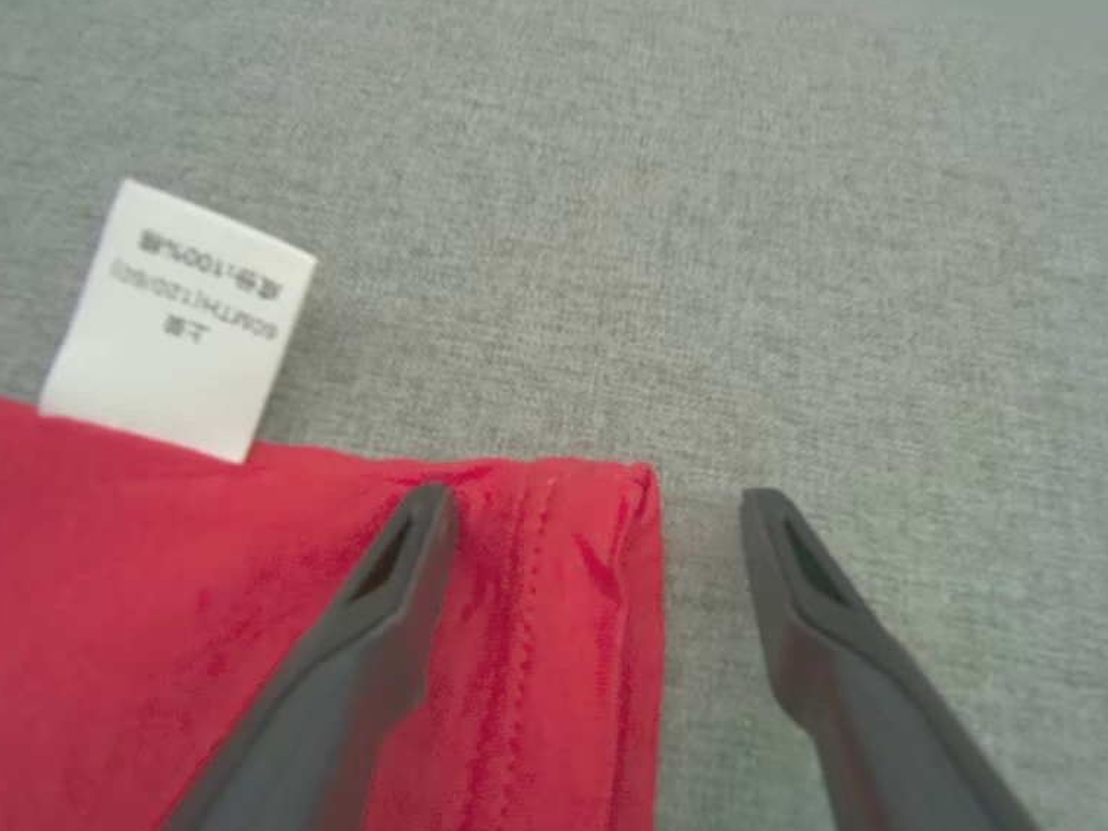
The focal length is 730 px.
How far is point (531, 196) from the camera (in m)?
0.136
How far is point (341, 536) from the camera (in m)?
0.100
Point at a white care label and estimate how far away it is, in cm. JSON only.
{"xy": [163, 372], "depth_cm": 9.8}
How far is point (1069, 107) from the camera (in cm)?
16.7
